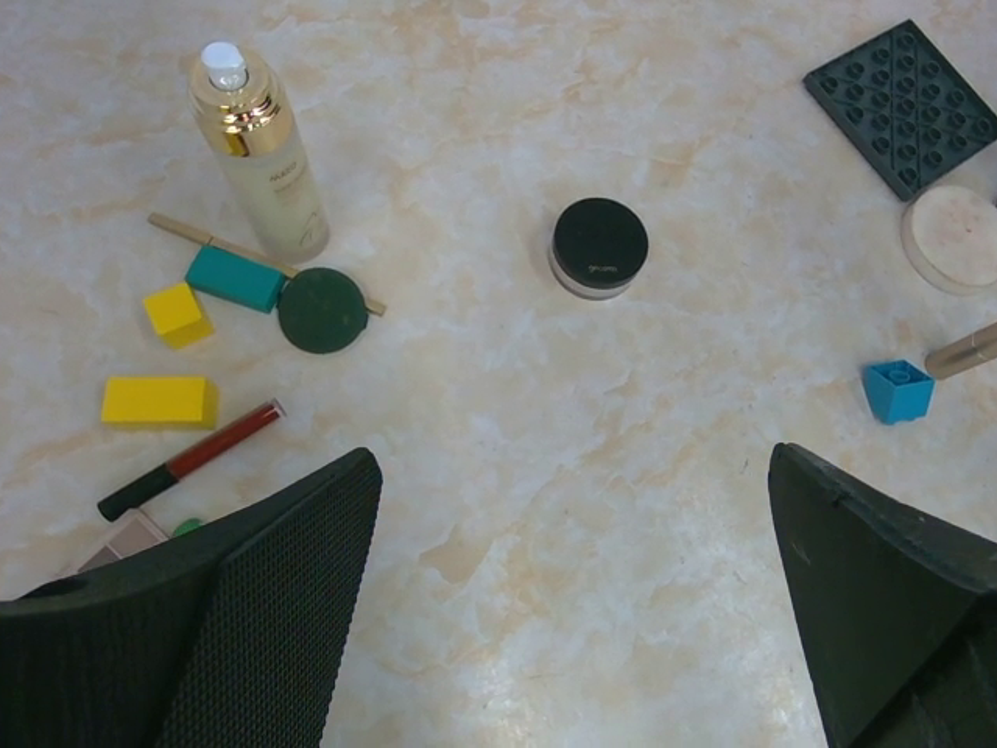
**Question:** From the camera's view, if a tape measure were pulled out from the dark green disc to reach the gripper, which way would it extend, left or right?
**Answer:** right

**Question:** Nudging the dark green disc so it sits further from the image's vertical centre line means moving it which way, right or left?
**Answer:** left

